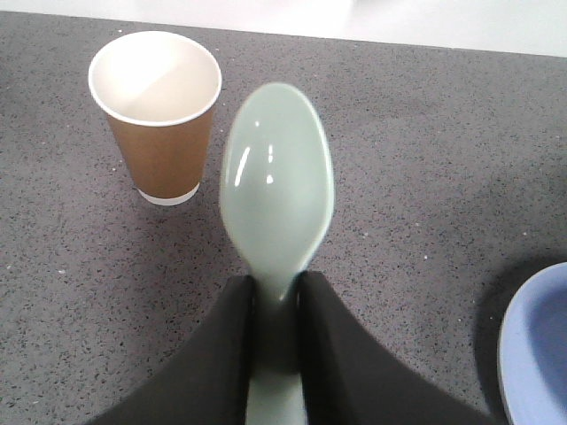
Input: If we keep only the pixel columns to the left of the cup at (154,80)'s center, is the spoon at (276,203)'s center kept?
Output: No.
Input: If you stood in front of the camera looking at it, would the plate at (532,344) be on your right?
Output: No.
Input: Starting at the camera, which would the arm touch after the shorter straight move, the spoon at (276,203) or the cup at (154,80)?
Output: The spoon.
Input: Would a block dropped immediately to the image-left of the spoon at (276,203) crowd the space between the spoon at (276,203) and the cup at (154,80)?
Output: Yes.
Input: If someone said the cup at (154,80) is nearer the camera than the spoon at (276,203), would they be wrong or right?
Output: Wrong.
